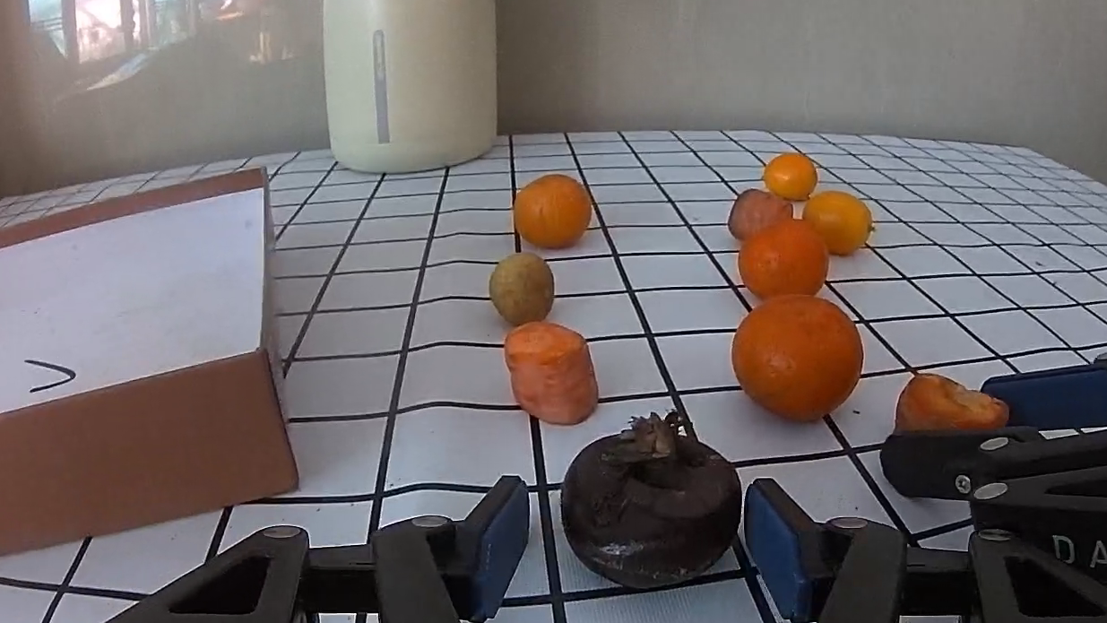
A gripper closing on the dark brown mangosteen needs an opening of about 4.1 centimeters.
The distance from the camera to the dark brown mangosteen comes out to 14.0 centimeters.
